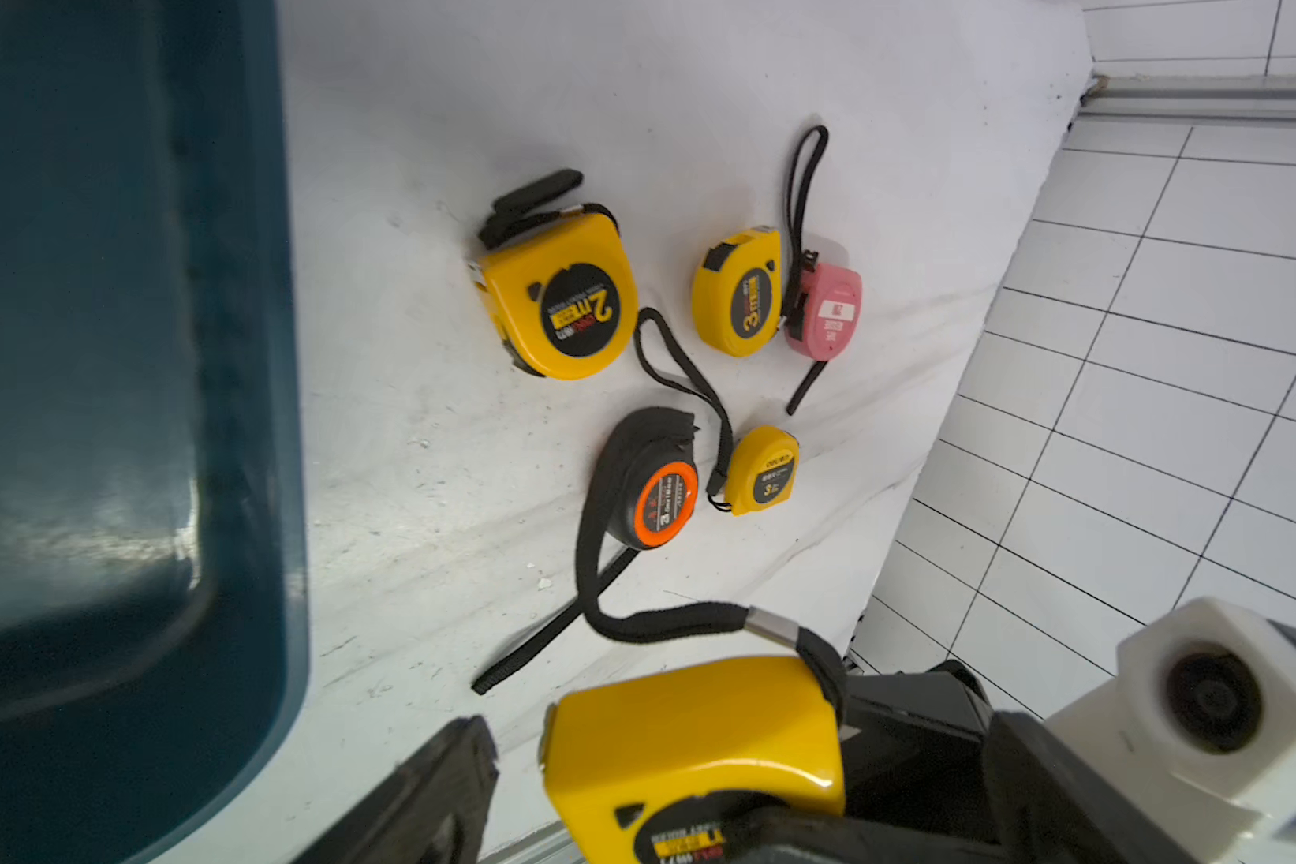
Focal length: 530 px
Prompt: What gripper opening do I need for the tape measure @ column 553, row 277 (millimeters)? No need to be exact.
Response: 58 millimeters

